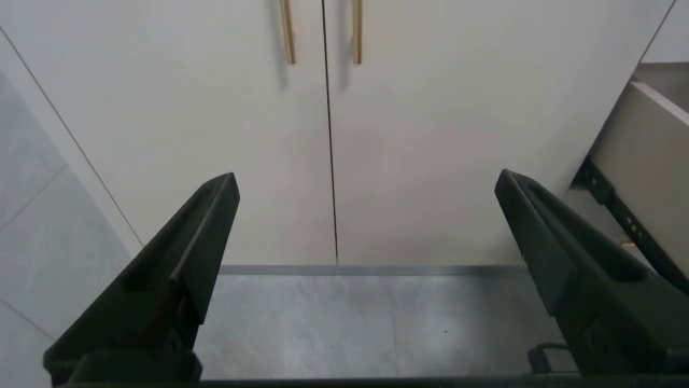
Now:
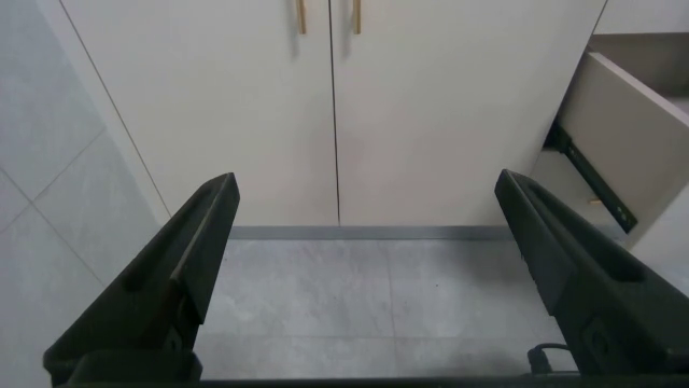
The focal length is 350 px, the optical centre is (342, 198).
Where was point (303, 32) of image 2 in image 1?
[292, 63]
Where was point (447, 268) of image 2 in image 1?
[457, 311]
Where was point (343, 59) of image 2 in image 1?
[342, 92]
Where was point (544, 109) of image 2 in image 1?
[576, 146]
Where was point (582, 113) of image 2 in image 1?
[624, 154]
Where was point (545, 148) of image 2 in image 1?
[575, 184]
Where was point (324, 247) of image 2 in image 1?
[321, 284]
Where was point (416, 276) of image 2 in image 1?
[422, 320]
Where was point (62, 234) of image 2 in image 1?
[7, 298]
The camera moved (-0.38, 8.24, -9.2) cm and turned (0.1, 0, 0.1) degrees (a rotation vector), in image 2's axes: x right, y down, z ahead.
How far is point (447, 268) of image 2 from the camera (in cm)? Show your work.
Match in image 1: (457, 311)
Lens distortion: small
With the camera's turn undone = (457, 311) rotated by (-0.1, 0, -0.1) degrees = (457, 311)
Parallax in y = 311 - 268 = 43 px
Pixels from centre = 311 - 198 = 113 px
Depth = (focal length * move down - pixels from centre * move ahead) / parallax = (350 * 8.24 - 113 * (-9.2)) / 43 = (2884 - (-1039.6)) / 43 = 3923.6 / 43 = 91.2 cm
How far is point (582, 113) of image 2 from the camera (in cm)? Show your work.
Match in image 1: (624, 154)
Lens distortion: too large to triangulate
Depth: about 59.1 cm
